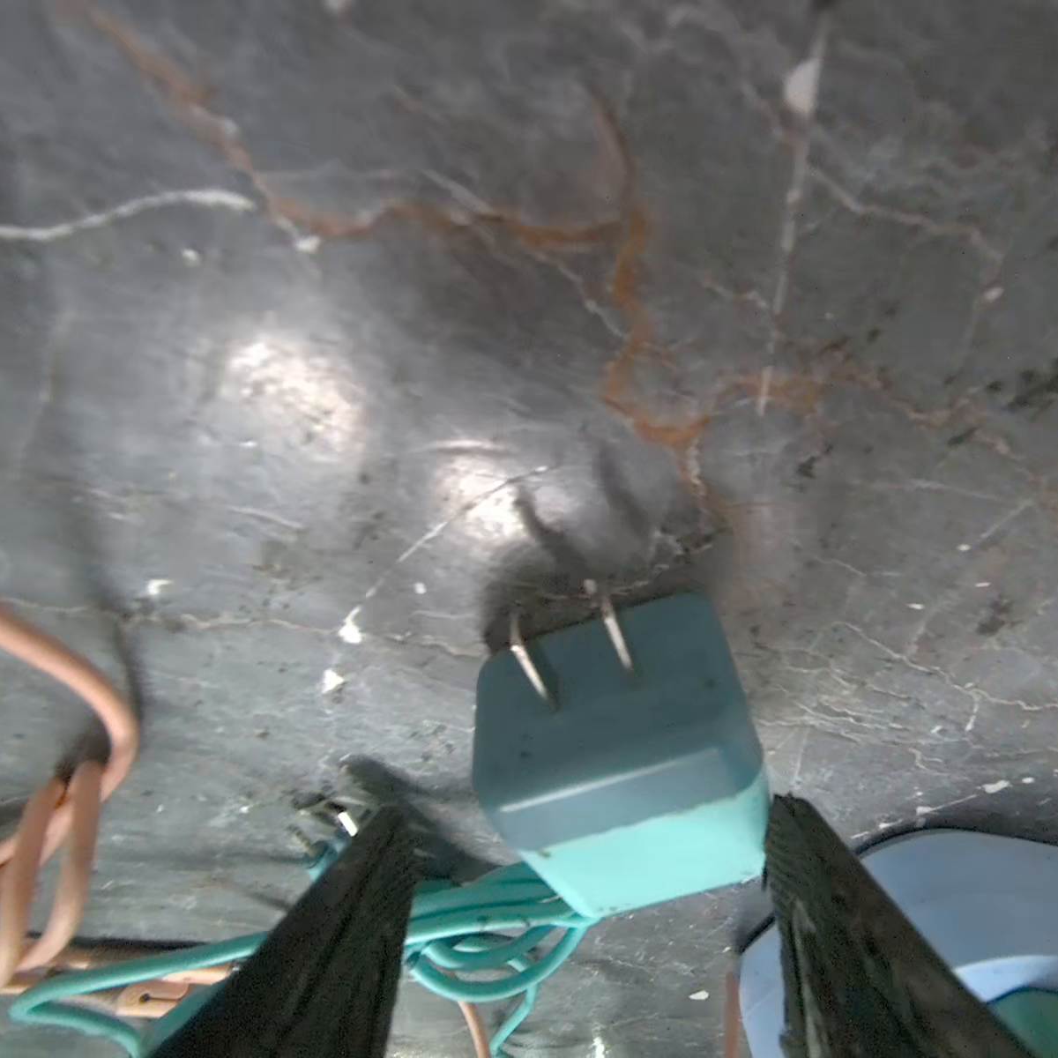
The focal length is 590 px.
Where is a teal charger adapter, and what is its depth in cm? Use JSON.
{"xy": [618, 751], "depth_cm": 8.4}
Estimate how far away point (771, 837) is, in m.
0.091
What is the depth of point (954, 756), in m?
0.135
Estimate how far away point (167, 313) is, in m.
0.068
